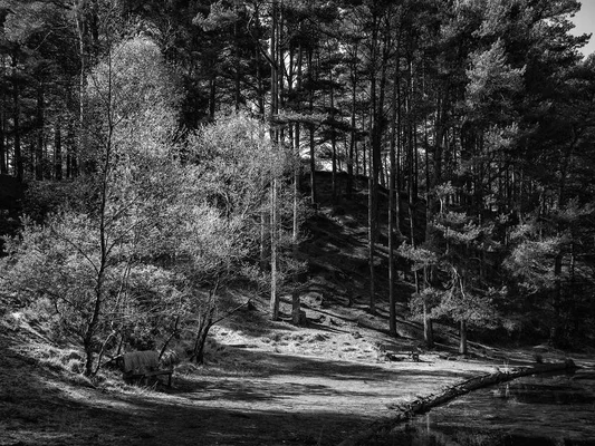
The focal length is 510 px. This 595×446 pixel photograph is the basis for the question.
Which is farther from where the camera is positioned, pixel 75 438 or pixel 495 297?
pixel 495 297

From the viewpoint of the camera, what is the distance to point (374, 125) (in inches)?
1145

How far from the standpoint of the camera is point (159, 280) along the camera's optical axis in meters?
13.5

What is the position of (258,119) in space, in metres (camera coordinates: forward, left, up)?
(26.04, 1.98, 5.23)

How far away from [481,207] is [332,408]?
60.7 ft

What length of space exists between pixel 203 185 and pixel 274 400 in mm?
7127

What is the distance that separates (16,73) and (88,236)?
2922 centimetres

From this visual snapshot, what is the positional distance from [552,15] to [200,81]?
22.3 metres

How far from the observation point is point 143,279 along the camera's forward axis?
13.2 m

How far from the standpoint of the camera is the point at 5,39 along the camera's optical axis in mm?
33534

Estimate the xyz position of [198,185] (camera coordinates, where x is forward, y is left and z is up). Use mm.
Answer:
(15661, 3020, 1137)

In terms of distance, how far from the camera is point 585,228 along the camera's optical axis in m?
32.7

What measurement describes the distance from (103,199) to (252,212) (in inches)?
301

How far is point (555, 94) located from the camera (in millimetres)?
27401

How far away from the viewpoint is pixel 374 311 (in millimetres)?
29587

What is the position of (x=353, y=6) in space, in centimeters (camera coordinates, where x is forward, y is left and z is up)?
(2783, -303, 1179)

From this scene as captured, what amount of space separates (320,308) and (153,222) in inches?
752

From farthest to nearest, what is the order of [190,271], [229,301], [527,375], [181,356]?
[229,301], [527,375], [181,356], [190,271]

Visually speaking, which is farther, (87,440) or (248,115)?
(248,115)

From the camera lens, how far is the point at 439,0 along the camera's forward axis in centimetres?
2683

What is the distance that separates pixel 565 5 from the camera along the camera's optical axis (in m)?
28.1

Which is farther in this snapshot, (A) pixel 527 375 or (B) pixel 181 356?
(A) pixel 527 375

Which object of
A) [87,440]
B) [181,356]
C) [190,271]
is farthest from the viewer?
[181,356]
